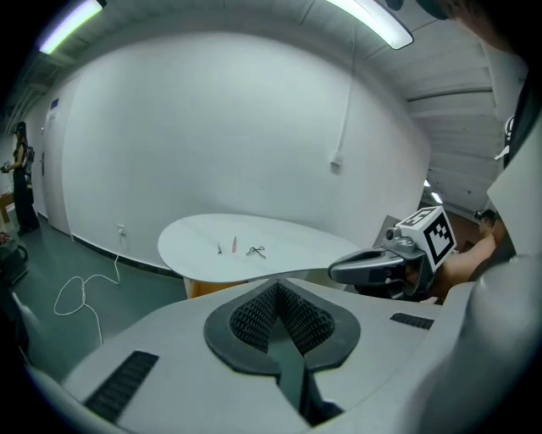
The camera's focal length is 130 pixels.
> Is it the spot at pixel (x=293, y=323) or the spot at pixel (x=169, y=125) that's closer to the camera?
The spot at pixel (x=293, y=323).
> Is it the spot at pixel (x=308, y=244) or the spot at pixel (x=193, y=204) that's closer to the camera?
The spot at pixel (x=308, y=244).
> Camera-to-spot at pixel (x=195, y=155) range?
Roughly 74.4 centimetres.
> What distance separates the spot at pixel (x=179, y=203) from the camera?
Roughly 82.3 centimetres.
> Are the camera and the spot at pixel (x=168, y=142) separated by more than 130 centimetres? Answer yes or no.
No.
